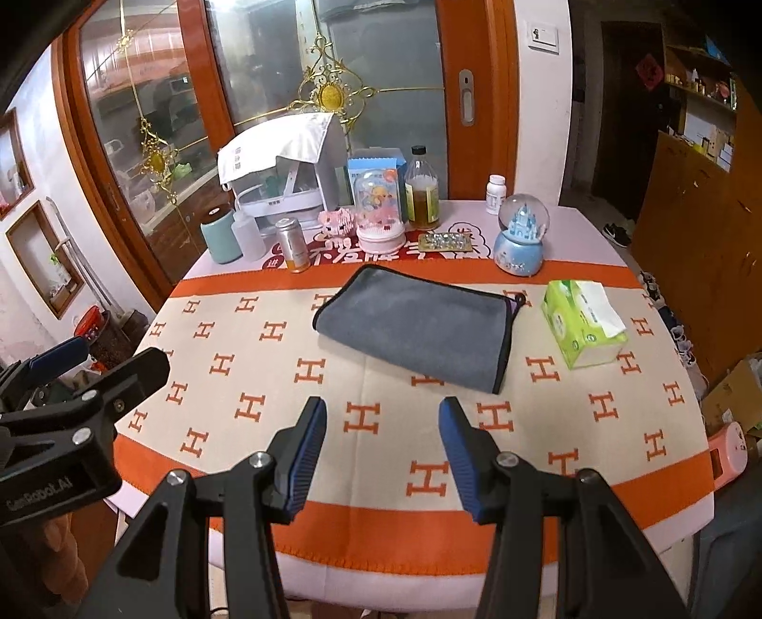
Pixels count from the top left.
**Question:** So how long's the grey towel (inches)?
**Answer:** Approx. 11.8 in.

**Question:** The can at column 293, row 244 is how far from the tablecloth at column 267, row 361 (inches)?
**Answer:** Approx. 9.8 in.

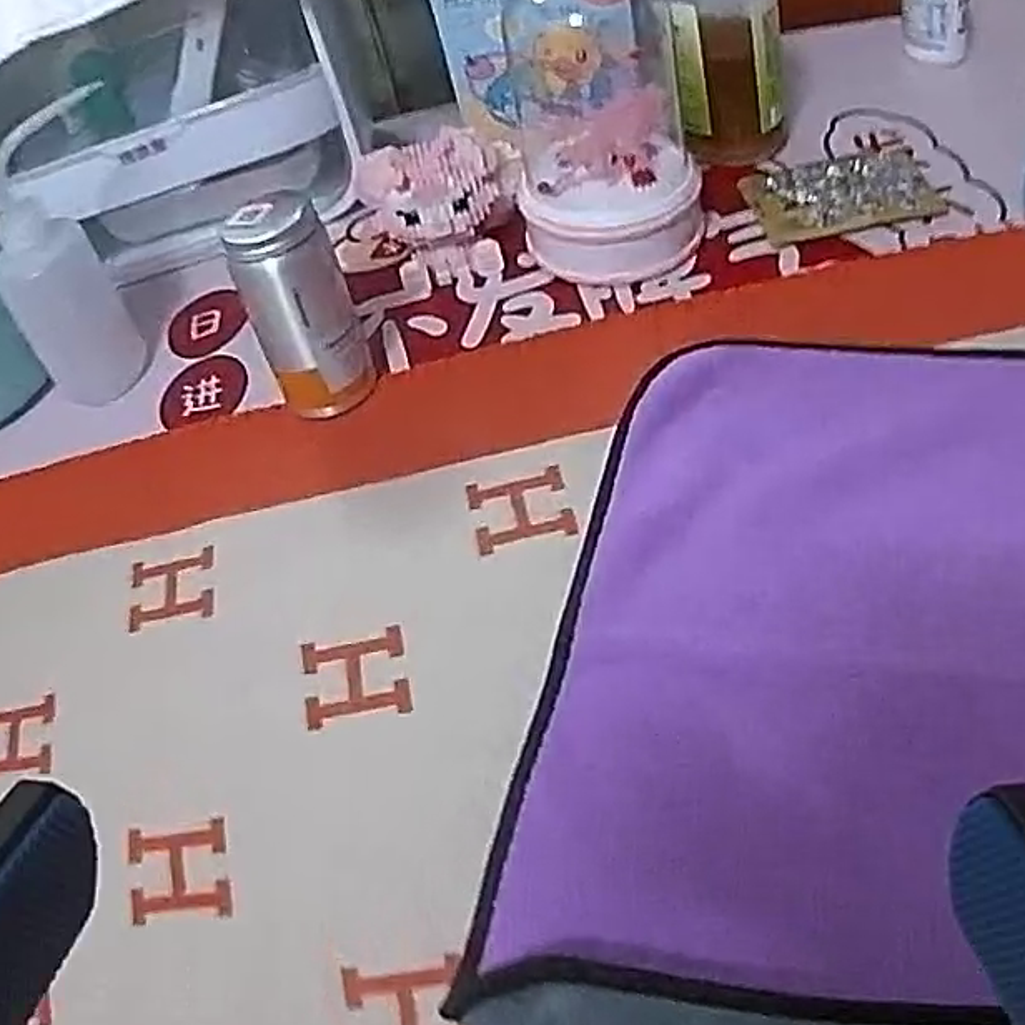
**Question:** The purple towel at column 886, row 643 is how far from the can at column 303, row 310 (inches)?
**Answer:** Approx. 12.3 in.

